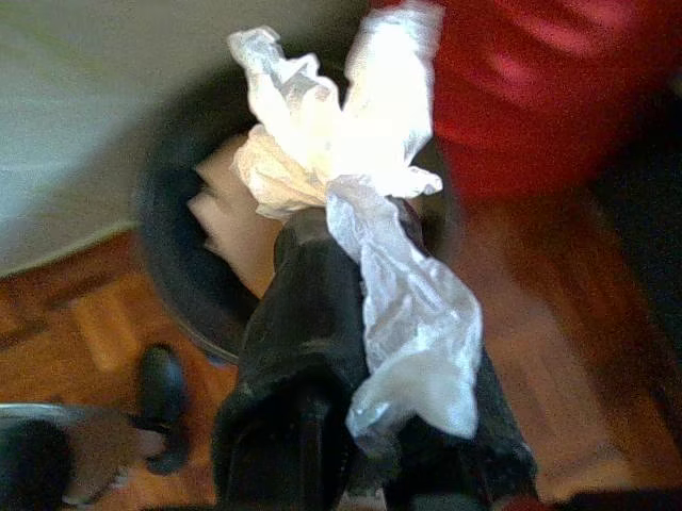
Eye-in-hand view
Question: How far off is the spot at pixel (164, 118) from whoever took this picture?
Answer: 16.3 inches.

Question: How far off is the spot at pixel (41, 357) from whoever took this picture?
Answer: 26.2 inches.

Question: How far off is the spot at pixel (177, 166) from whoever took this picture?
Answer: 16.6 inches.

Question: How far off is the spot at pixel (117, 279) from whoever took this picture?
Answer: 26.4 inches.

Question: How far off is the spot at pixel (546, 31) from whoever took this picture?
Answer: 10.2 inches.

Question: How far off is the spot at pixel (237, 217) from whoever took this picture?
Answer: 19.0 inches.

